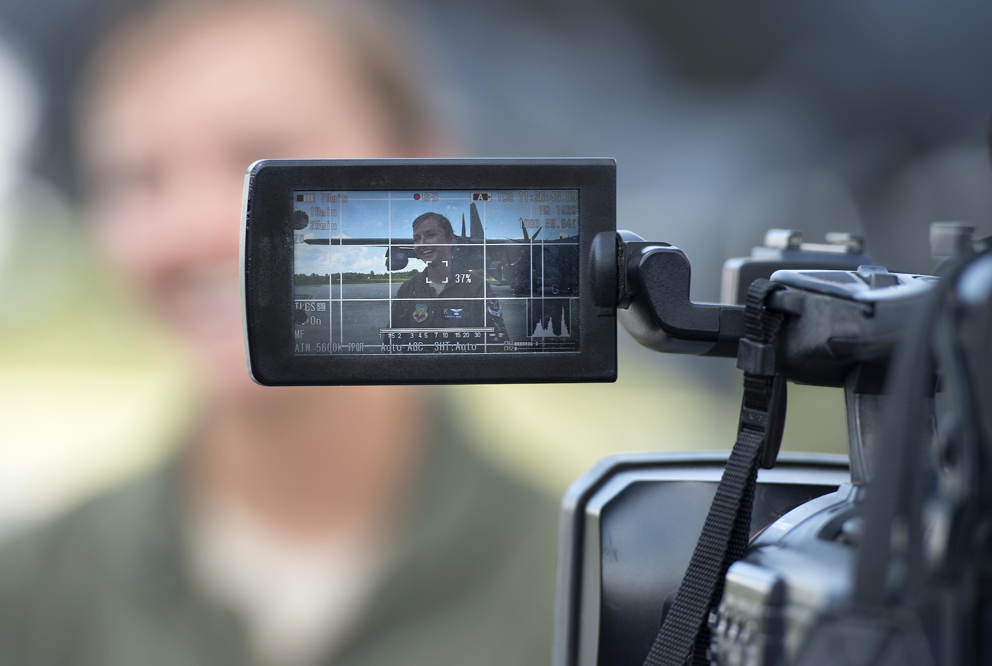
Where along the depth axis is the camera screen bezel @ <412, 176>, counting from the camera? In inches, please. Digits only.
12.1
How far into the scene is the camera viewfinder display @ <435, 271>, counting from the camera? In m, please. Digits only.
0.314
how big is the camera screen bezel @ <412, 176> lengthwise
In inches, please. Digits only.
3.7
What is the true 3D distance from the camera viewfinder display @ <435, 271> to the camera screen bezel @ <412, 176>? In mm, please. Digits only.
27
